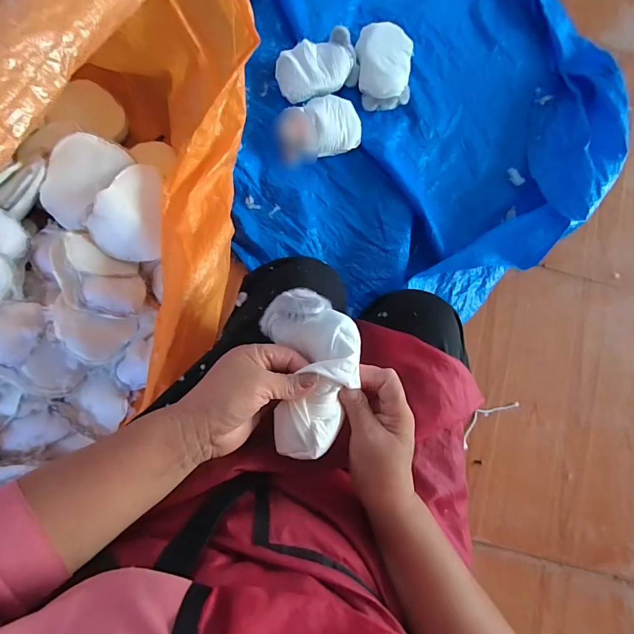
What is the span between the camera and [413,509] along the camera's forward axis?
13.38 inches

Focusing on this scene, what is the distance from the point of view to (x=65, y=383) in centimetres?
64.4

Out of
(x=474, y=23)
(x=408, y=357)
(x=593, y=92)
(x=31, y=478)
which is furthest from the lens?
(x=474, y=23)

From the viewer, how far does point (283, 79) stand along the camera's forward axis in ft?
2.718

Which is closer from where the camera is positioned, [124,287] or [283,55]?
[124,287]

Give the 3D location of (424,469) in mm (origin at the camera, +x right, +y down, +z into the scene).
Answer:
(115, 164, 416)

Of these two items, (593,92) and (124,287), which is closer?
(124,287)

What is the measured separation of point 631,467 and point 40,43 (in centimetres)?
117.1

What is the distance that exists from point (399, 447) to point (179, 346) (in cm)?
38.0

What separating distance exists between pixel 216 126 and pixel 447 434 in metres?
0.650

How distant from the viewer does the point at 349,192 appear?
858mm

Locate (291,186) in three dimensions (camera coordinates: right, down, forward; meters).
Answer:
(-0.056, -0.285, 0.835)

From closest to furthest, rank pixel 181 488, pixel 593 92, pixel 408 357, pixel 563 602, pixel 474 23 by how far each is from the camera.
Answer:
pixel 181 488 < pixel 408 357 < pixel 563 602 < pixel 593 92 < pixel 474 23

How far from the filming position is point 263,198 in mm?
827

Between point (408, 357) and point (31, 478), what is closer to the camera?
point (31, 478)

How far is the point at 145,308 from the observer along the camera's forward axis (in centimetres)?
72.3

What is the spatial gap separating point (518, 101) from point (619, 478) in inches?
33.73

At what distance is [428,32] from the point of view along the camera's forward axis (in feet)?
2.979

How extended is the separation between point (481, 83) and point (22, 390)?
3.767 feet

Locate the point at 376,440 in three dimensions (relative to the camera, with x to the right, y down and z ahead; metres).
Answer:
(0.051, 0.108, 0.337)

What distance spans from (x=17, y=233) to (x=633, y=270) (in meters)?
1.250

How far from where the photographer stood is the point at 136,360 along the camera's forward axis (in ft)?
2.264

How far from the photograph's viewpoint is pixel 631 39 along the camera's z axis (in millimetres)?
939
